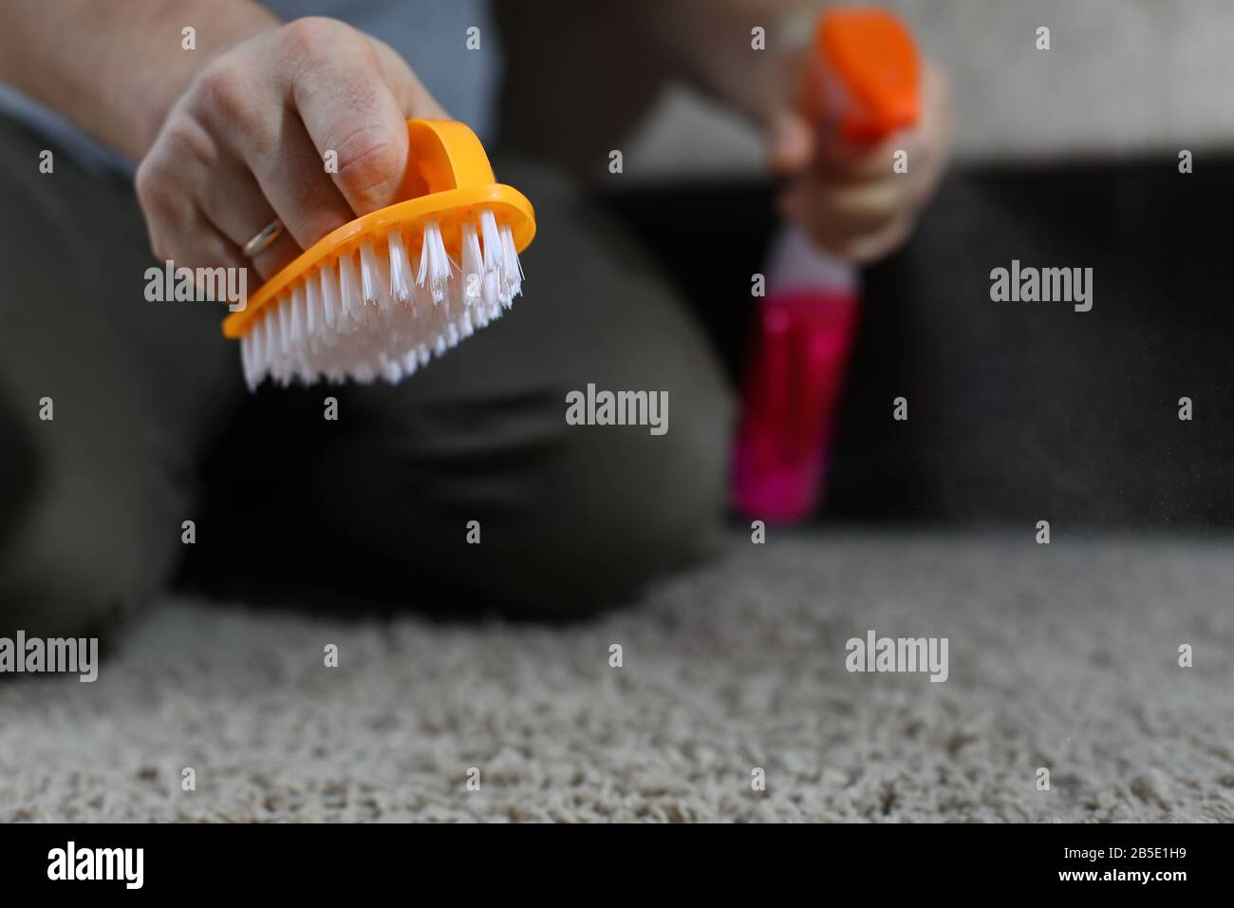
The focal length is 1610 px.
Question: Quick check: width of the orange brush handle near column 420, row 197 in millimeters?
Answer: 51 millimeters.

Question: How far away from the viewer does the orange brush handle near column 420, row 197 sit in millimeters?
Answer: 567 millimeters.

